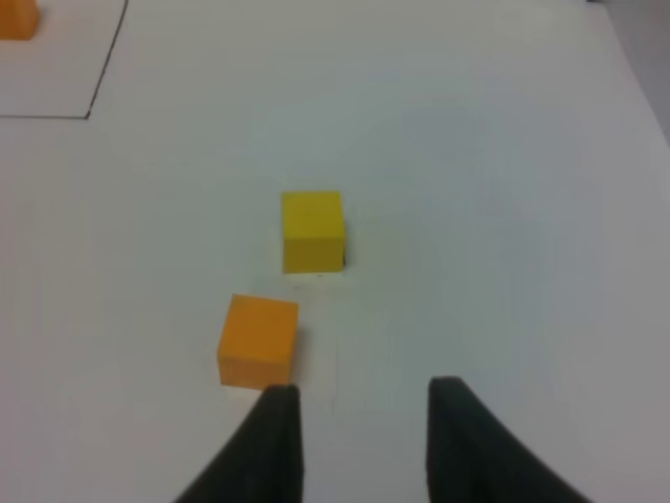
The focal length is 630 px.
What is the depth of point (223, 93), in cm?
54.8
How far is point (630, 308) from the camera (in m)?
0.42
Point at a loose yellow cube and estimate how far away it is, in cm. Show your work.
Pixel: (312, 231)
Edges: (312, 191), (315, 273)
Span in pixels = sqrt((315 - 312)^2 + (273 - 191)^2) = 82 px
Physical span: about 5.5 cm
Depth = focal length * physical span / span in pixels = 630 * 5.5 / 82 = 42.3 cm
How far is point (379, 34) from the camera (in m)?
0.62
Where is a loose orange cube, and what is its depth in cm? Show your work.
Pixel: (258, 341)
Edges: (251, 387), (263, 298)
Span in pixels = sqrt((263 - 251)^2 + (387 - 298)^2) = 90 px
Physical span: about 5.2 cm
Depth = focal length * physical span / span in pixels = 630 * 5.2 / 90 = 36.4 cm
